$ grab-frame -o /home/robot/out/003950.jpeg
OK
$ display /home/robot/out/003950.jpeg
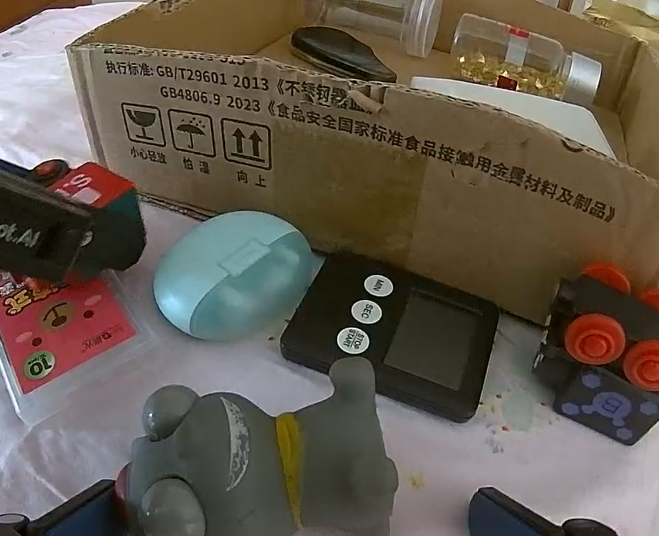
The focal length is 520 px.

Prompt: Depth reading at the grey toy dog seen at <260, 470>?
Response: 10.3 cm

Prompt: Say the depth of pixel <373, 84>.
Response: 15.6 cm

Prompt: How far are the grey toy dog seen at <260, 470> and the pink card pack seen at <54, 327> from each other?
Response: 10.8 cm

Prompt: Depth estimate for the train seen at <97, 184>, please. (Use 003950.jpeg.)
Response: 17.7 cm

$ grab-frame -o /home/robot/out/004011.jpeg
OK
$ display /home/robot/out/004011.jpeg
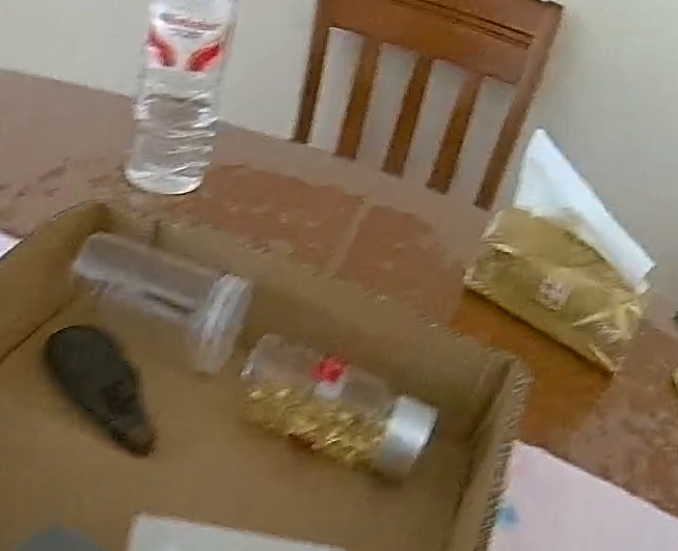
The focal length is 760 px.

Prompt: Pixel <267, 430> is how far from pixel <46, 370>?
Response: 11.7 cm

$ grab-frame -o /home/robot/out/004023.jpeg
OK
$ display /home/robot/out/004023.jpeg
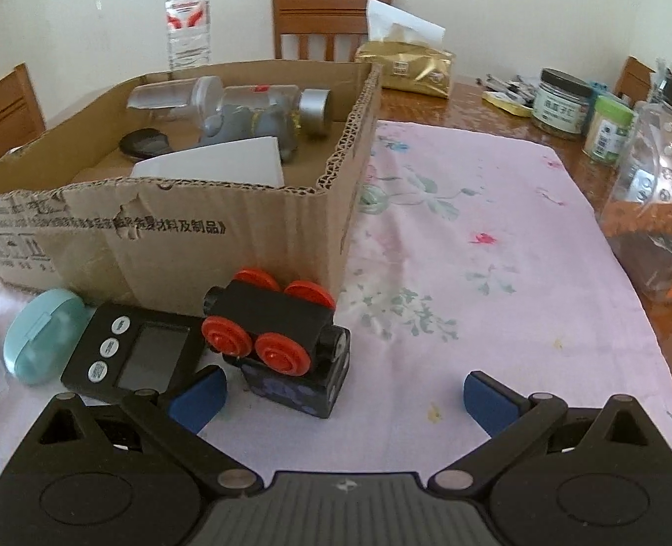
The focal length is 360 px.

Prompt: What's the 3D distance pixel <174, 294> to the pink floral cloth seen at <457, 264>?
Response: 15.0 cm

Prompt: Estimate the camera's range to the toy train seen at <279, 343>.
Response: 11.2 cm

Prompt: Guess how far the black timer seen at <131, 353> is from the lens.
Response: 14.8 cm

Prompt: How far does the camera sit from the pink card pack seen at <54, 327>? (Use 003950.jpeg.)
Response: 16.8 cm

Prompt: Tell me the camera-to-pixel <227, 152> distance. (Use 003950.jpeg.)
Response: 19.5 cm

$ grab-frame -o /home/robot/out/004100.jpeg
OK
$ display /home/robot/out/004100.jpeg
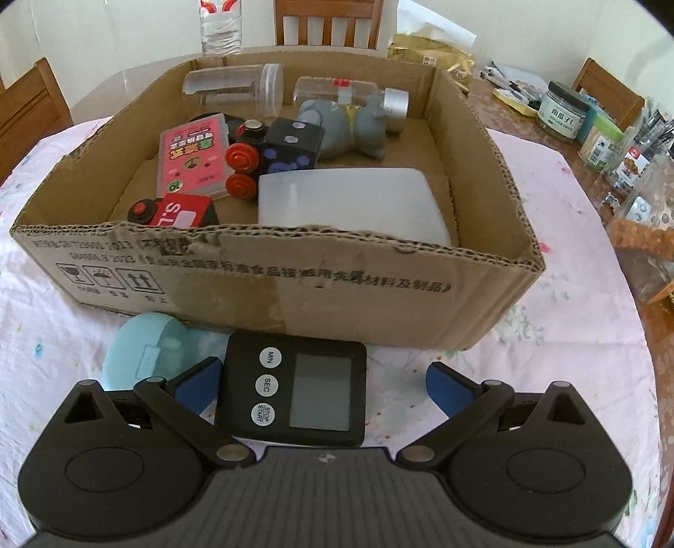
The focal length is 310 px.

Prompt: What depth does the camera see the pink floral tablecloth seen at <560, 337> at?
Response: 16.1 cm

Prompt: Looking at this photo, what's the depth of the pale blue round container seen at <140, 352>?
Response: 12.9 cm

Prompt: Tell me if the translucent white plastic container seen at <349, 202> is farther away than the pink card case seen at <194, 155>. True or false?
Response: false

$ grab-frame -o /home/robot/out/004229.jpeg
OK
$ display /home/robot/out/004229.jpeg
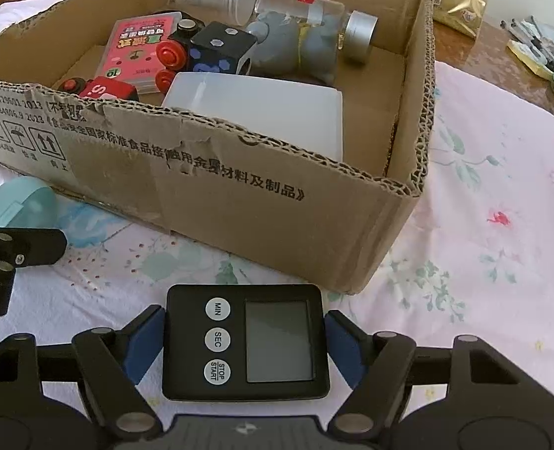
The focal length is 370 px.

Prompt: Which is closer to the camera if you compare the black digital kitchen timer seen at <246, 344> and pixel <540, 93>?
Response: the black digital kitchen timer seen at <246, 344>

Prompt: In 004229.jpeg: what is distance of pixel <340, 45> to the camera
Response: 24.8 cm

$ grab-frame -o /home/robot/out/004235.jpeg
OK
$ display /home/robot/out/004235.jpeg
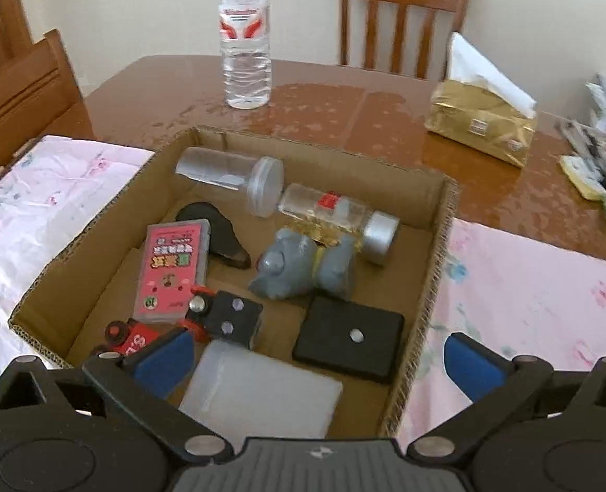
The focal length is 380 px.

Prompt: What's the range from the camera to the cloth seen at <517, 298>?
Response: 29.4 cm

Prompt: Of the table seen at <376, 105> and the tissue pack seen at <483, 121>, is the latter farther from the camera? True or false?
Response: false

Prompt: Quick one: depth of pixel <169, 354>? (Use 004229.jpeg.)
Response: 12.6 cm

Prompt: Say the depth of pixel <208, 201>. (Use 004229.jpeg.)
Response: 14.3 cm

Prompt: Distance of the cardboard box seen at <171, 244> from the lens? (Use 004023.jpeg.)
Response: 13.2 cm

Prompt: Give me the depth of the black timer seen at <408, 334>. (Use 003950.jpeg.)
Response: 17.7 cm

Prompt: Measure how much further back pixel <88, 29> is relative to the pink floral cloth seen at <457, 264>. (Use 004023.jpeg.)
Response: 79.9 cm

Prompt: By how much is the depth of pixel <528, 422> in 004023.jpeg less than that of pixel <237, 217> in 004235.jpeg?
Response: 27.8 cm

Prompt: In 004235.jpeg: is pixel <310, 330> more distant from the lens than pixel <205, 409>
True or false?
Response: true

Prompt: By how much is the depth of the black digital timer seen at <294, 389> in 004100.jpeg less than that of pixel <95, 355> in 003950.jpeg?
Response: 2.3 cm

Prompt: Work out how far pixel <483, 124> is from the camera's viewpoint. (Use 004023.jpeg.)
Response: 37.7 cm

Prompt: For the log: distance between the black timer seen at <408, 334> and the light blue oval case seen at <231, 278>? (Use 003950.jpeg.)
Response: 6.2 cm

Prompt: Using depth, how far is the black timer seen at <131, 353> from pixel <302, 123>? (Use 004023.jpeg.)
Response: 20.8 cm

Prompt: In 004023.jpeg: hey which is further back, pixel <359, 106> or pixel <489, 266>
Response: pixel <489, 266>

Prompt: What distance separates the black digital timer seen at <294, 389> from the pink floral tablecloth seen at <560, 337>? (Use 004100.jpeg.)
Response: 17.0 cm

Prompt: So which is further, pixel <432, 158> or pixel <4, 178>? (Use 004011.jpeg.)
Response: pixel <432, 158>

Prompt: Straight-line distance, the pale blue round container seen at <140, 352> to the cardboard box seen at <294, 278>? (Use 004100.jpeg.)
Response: 8.8 cm

